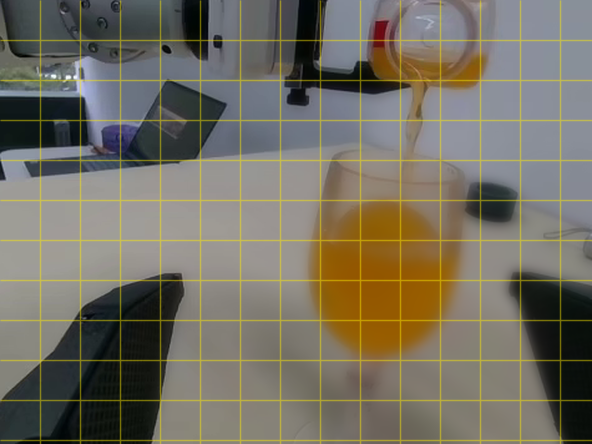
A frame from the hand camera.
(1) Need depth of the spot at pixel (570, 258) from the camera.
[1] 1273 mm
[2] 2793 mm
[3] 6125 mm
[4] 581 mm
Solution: 4
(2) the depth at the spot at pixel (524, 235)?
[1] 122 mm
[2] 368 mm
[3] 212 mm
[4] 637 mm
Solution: 4
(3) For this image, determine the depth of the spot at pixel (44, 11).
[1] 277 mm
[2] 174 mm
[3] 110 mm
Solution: 1
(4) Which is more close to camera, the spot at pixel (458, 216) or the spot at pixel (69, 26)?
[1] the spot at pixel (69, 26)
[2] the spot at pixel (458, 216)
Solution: 2
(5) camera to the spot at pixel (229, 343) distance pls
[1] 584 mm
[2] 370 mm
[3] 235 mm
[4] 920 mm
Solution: 2
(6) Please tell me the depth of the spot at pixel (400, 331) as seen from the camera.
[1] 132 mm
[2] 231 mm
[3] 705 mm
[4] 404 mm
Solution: 2
